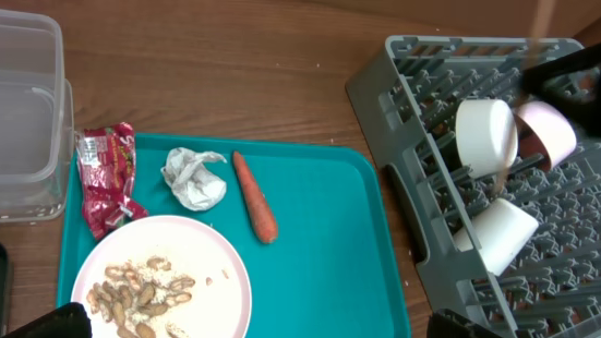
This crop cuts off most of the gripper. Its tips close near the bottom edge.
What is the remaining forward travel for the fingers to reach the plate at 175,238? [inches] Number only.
10.9
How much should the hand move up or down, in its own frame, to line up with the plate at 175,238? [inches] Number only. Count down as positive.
5.9
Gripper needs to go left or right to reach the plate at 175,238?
left
